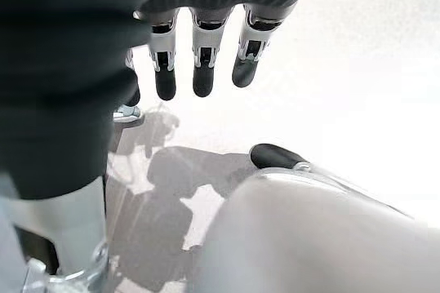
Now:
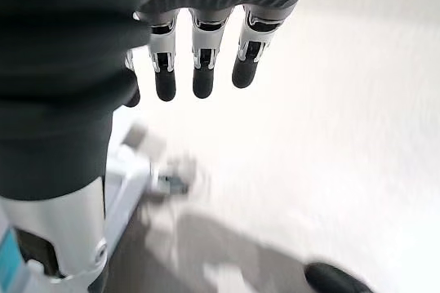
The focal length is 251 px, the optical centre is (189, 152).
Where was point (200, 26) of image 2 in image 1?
on the gripper
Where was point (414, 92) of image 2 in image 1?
out of view
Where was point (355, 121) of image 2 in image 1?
[283, 34]
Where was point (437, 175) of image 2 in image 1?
[354, 70]
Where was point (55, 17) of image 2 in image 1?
on the gripper
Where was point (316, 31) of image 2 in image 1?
out of view
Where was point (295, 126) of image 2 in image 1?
[231, 50]
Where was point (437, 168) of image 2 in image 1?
[353, 64]
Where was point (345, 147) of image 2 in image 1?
[277, 61]
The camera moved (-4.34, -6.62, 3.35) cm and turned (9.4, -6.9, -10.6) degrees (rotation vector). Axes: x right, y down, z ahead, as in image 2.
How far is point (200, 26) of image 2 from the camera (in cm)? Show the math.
Same point in image 1: it moves with the camera, so can't triangulate
Estimated depth: about 12.1 cm
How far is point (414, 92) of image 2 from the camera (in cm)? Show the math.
Same point in image 1: out of view, so can't triangulate
Estimated depth: about 57.6 cm
